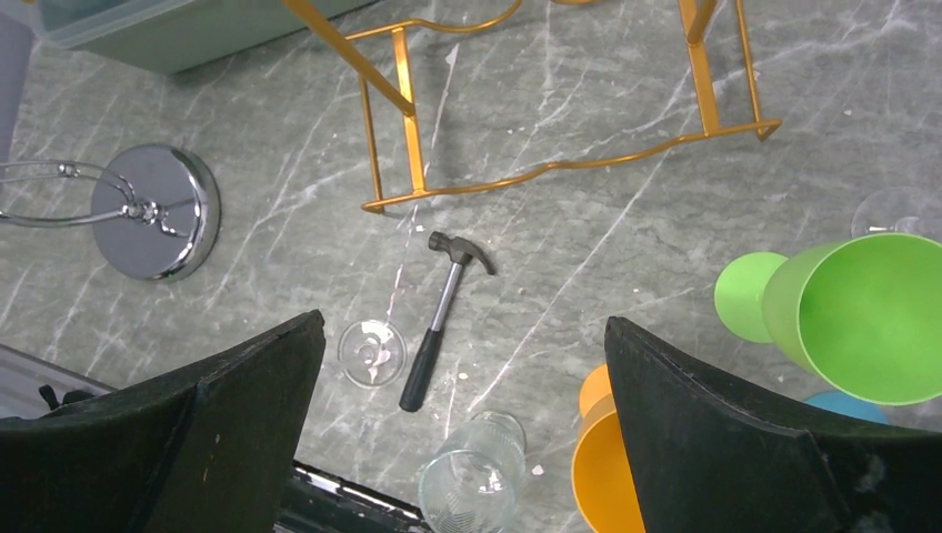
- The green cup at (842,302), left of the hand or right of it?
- right
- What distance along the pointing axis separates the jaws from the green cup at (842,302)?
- Estimated 9.9 cm.
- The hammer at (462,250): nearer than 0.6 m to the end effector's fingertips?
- yep
